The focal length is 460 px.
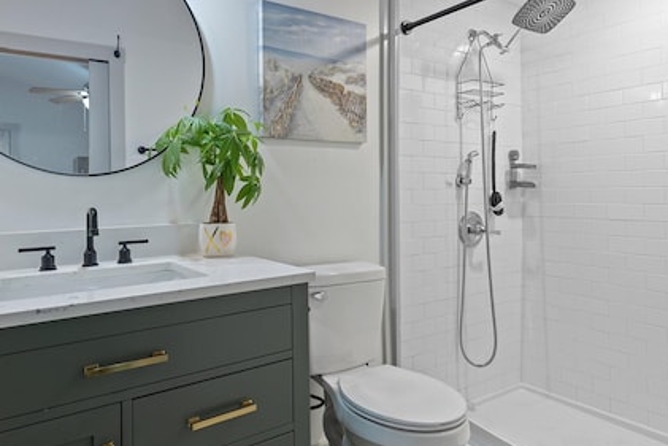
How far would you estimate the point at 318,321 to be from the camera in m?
1.75

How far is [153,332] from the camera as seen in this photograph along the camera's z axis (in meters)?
1.06

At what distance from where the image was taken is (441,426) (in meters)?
1.40

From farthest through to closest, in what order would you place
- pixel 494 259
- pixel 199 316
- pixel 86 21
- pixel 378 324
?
pixel 494 259 → pixel 378 324 → pixel 86 21 → pixel 199 316

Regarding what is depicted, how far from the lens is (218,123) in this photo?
160 cm

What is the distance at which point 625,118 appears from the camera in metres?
2.44

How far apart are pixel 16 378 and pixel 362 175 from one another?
1605 mm

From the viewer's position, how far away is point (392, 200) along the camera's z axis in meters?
2.27

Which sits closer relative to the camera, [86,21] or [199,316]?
[199,316]

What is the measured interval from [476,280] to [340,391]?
1288 mm

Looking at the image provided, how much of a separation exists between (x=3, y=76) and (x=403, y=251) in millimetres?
1770

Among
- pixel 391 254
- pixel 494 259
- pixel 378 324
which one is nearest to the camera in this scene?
pixel 378 324

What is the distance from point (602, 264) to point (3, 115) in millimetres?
2809

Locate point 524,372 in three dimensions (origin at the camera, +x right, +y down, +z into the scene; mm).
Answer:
(1125, 876, 2894)

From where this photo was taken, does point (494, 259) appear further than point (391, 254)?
Yes

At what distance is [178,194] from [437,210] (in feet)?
4.38

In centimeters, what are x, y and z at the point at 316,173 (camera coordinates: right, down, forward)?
(-8, -23, 204)

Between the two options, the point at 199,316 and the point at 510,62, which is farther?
the point at 510,62

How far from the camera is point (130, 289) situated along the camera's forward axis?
3.55ft

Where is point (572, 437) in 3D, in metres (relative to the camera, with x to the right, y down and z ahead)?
(1.13, 1.01, 2.35)

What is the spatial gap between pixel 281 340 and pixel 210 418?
0.87 feet

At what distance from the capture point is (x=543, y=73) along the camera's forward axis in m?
2.75

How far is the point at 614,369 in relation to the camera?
8.38 feet
